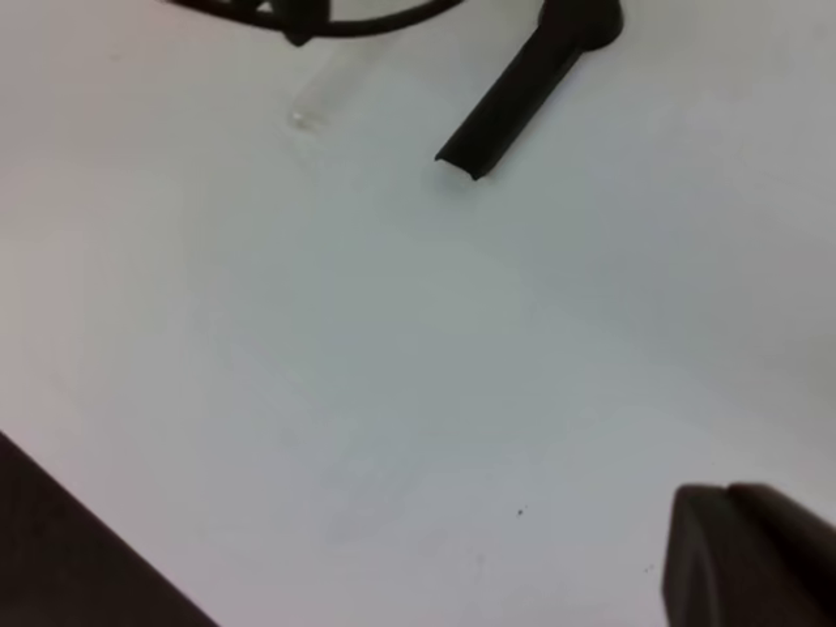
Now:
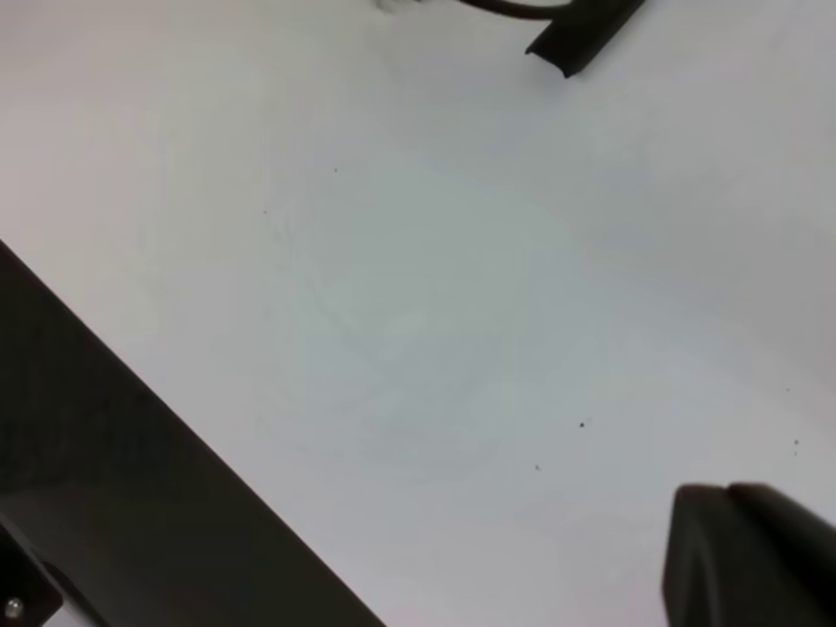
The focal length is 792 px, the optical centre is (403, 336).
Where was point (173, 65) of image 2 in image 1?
[94, 186]
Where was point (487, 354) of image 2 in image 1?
[419, 452]
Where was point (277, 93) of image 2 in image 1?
[199, 207]
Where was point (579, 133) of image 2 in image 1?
[492, 232]
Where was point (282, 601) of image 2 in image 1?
out of view
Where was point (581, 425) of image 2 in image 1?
[515, 517]
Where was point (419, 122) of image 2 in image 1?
[339, 228]
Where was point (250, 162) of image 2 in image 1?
[174, 276]
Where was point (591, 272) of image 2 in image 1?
[513, 364]
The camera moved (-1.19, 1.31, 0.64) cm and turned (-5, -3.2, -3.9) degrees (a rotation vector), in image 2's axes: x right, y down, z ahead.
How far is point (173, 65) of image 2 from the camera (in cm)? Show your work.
Same point in image 1: (94, 186)
Lens distortion: small
Corrected for the turn = (94, 186) rotated by (5, 3.2, 3.9) degrees = (151, 97)
Shift in y = 97 - 65 = 32 px
Pixels from centre = 97 - 336 = -239 px
Depth = (focal length · move down - pixels from centre · move ahead) / shift = (792 · 1.31 - (-239) · 0.64) / 32 = (1037.52 - (-152.96)) / 32 = 1190.48 / 32 = 37.2 cm
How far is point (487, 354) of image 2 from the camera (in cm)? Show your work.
Same point in image 1: (419, 452)
Lens distortion: small
Corrected for the turn = (419, 452) rotated by (5, 3.2, 3.9) degrees = (457, 385)
Shift in y = 385 - 354 = 31 px
Pixels from centre = 385 - 336 = 49 px
Depth = (focal length · move down - pixels from centre · move ahead) / shift = (792 · 1.31 - 49 · 0.64) / 31 = (1037.52 - 31.36) / 31 = 1006.16 / 31 = 32.5 cm
